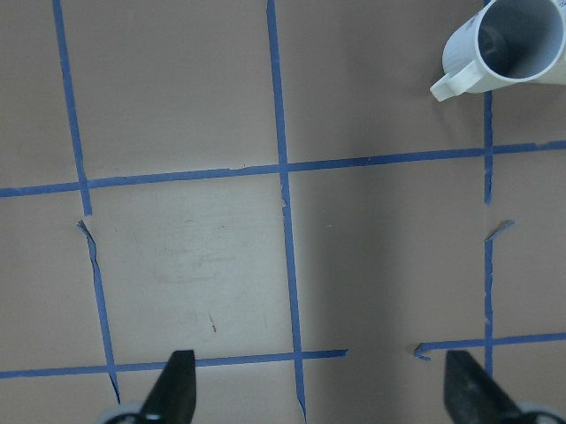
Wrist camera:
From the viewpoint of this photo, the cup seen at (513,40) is 444 mm away.
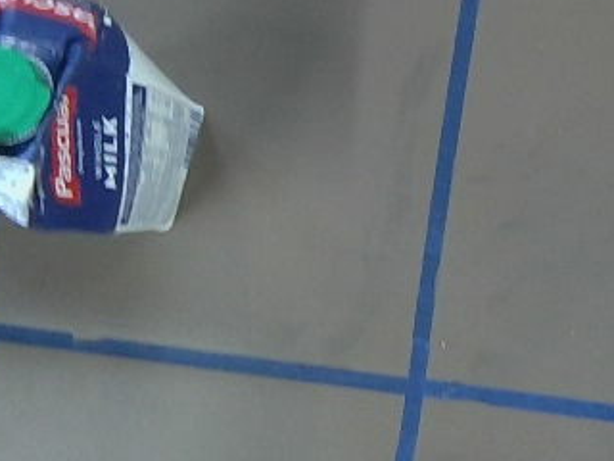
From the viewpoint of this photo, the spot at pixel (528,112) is 482 mm away.
